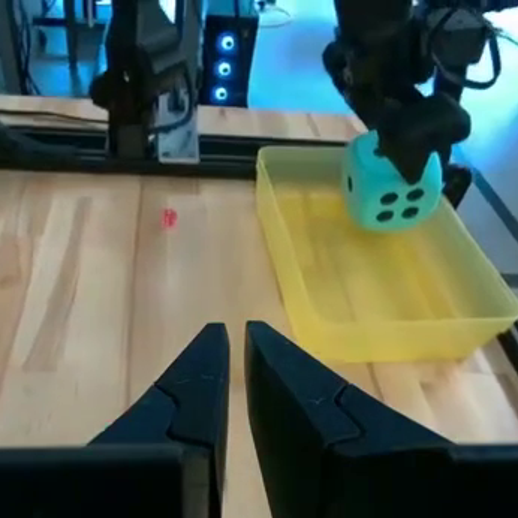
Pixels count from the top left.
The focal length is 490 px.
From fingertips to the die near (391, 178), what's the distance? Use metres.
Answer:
About 0.408 metres.
